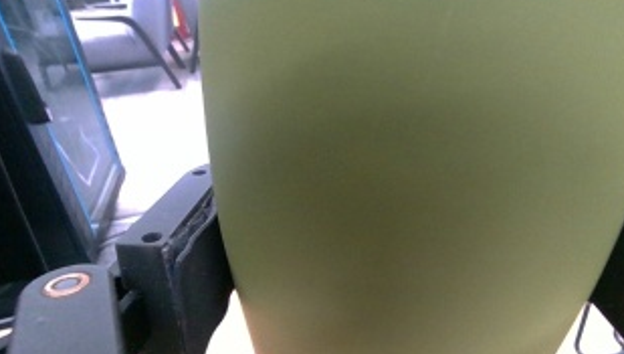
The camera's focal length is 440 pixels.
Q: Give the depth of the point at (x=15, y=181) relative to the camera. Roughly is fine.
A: roughly 117 centimetres
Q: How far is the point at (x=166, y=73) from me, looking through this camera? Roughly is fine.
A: roughly 291 centimetres
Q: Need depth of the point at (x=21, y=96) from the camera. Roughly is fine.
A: roughly 114 centimetres
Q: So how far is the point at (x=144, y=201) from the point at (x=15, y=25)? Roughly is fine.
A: roughly 76 centimetres
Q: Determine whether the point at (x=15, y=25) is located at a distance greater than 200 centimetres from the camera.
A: no
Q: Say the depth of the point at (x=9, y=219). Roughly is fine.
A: roughly 115 centimetres
